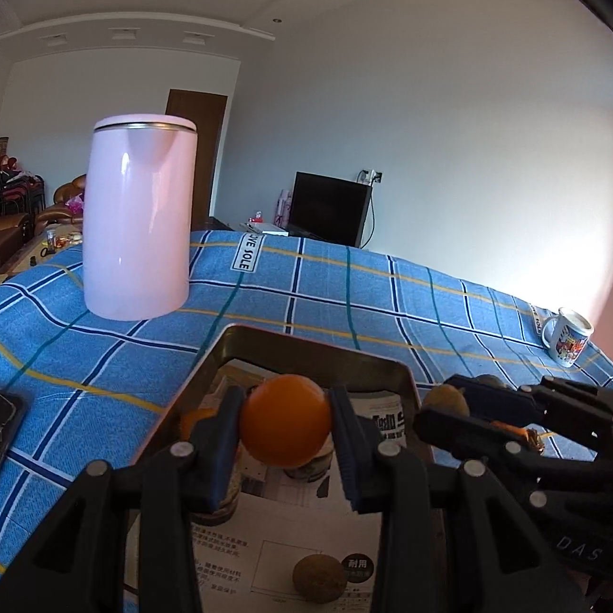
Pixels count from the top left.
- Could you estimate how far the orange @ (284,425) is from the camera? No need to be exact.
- ~96 mm
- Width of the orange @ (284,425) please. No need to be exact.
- ~33 mm
